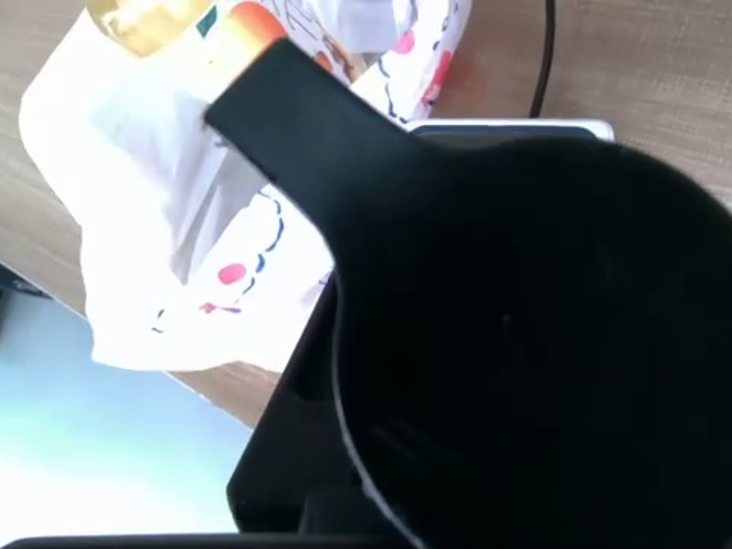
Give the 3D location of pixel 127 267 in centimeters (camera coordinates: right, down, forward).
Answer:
(-14.2, -0.4, 31.3)

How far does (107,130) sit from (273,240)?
0.531 feet

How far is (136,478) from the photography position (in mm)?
1325

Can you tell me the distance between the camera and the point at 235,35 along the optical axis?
22.5cm

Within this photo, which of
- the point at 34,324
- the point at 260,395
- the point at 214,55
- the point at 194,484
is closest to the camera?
the point at 214,55

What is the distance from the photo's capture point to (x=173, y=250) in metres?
0.34

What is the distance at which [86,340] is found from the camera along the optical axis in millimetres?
1520

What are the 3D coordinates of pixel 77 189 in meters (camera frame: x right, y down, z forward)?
(-0.175, -0.052, 0.319)

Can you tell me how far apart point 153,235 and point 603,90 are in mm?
290

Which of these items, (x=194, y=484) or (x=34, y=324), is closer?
(x=194, y=484)

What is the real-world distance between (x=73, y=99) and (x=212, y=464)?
3.605 feet

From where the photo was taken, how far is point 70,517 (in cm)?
138.5

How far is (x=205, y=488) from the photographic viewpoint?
1.23 m

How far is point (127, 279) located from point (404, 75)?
201mm

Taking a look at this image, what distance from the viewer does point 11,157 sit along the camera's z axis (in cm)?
48.0

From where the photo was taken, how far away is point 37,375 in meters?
1.59

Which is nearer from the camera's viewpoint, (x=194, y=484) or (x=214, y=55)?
(x=214, y=55)
